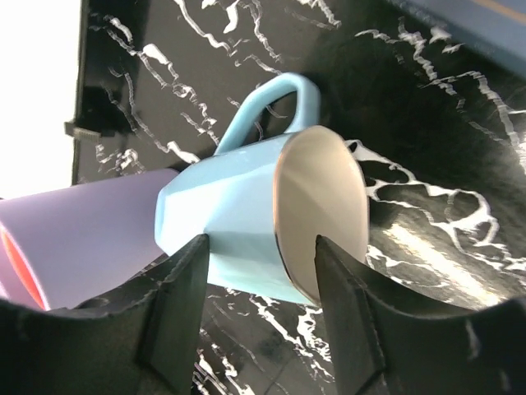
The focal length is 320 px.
Query: Would shifting the light blue handled cup located at (265, 197) to the right, in the camera's view, reduce its clearance from the mauve cup located at (76, 242)?
Result: no
Query: Someone behind the camera has a finger on the mauve cup located at (76, 242). Should I tell them to slide it right or left to reach the light blue handled cup located at (265, 197)?
Result: right
